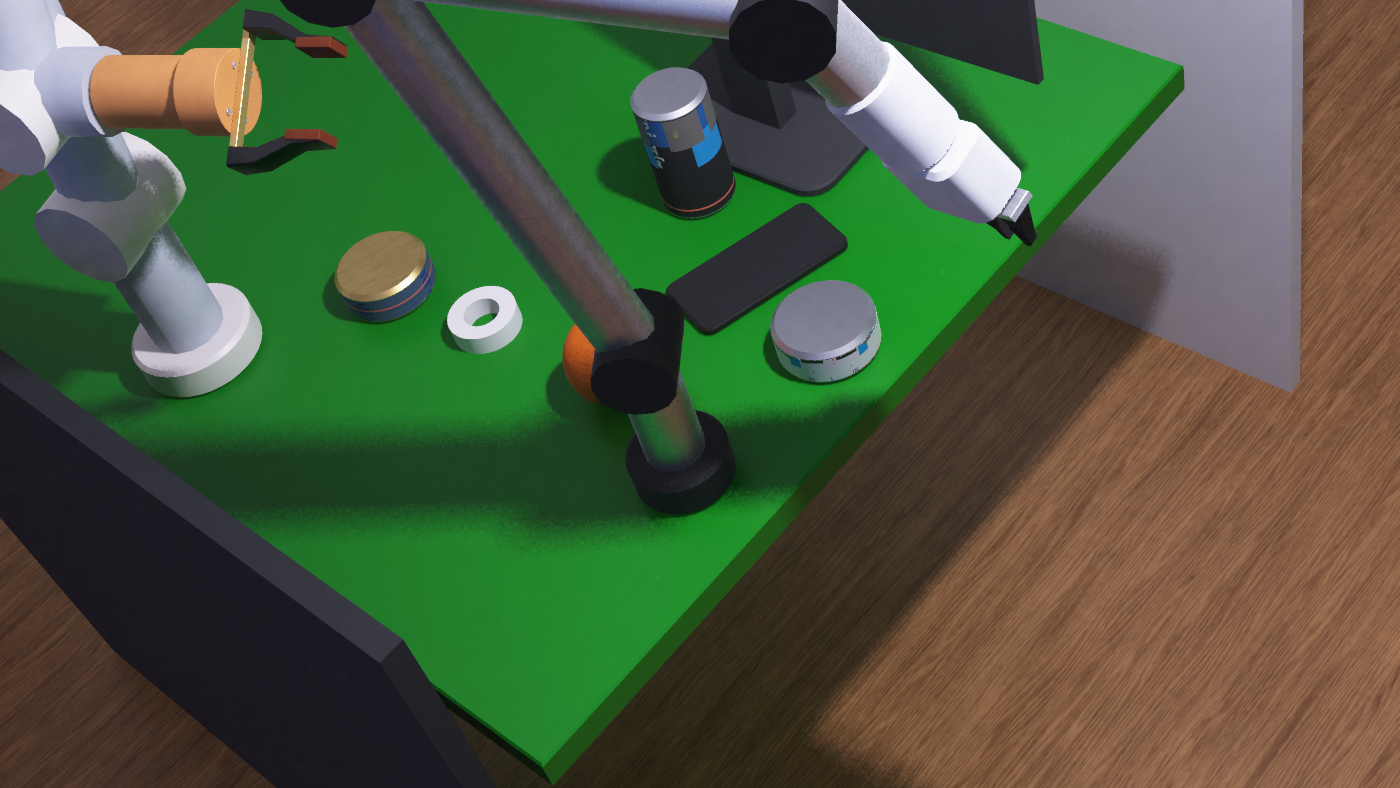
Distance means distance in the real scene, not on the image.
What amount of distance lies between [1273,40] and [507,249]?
0.74 meters

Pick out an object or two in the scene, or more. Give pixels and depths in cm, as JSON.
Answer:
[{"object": "can", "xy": [826, 331], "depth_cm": 147.3}]

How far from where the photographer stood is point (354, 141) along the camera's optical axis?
1.83 metres

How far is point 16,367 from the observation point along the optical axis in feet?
4.52

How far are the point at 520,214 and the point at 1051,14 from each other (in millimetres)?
920

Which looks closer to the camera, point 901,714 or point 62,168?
point 62,168

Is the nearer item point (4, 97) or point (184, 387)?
point (4, 97)

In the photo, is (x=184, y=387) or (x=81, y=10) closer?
(x=184, y=387)

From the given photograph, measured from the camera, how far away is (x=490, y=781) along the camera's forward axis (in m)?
1.26

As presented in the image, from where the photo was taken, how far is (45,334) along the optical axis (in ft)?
5.73

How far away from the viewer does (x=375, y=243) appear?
65.62 inches

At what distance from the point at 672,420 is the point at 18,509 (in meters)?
0.85

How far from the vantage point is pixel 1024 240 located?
1217 millimetres

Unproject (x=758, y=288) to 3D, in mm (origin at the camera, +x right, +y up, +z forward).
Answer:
(48, 87, 1559)

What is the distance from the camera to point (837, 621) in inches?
81.57

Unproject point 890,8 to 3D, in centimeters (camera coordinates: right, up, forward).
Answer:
(15.2, 30.7, 150.0)

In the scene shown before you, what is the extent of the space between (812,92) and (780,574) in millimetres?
642

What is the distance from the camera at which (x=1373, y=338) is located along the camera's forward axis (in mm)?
2151
